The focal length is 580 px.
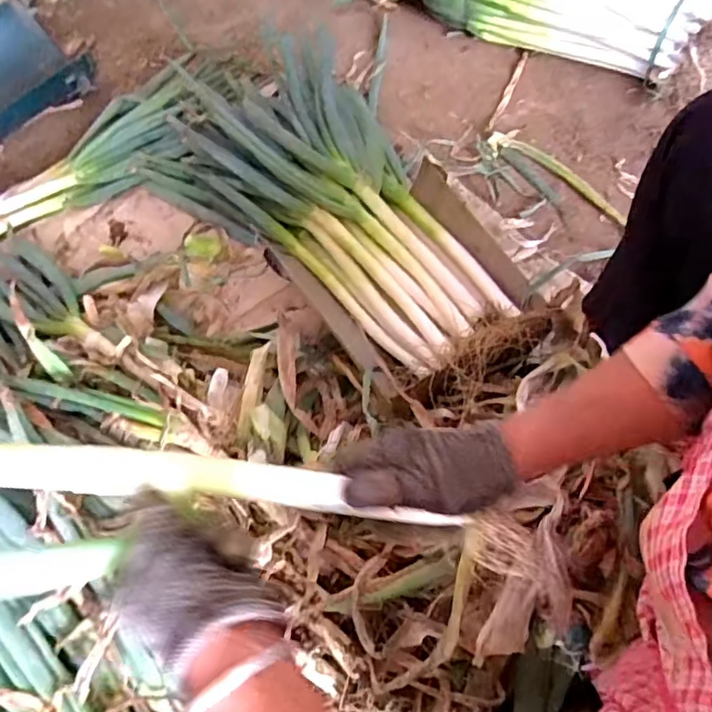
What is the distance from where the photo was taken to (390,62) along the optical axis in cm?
126.5

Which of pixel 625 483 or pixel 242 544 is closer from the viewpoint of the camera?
pixel 242 544

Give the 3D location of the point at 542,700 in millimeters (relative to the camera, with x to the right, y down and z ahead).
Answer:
(193, 350, 589)

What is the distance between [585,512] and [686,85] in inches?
33.32

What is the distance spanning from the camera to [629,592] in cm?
55.1

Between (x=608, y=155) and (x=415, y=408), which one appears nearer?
(x=415, y=408)

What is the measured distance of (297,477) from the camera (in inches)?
14.96

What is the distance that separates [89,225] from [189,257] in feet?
0.964

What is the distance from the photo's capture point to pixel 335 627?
646 millimetres

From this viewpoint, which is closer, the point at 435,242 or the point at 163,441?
the point at 163,441

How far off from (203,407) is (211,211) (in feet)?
1.503

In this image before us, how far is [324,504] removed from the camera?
377 mm

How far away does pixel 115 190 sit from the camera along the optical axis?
3.839 ft

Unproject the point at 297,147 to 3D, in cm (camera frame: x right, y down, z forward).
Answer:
(-8.9, -33.1, 92.1)

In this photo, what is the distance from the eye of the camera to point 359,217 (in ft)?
2.951

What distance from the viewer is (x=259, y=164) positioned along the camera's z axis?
3.070 feet

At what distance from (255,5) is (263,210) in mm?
854

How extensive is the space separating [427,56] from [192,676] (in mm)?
1303

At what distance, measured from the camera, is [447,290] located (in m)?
0.824

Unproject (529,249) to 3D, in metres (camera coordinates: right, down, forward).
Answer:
(0.293, -0.178, 0.955)

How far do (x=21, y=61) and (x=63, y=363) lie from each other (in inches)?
38.15

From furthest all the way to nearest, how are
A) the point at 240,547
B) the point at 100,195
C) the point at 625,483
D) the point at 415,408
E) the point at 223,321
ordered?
the point at 100,195
the point at 223,321
the point at 415,408
the point at 625,483
the point at 240,547

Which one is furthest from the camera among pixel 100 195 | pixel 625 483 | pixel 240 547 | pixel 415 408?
pixel 100 195
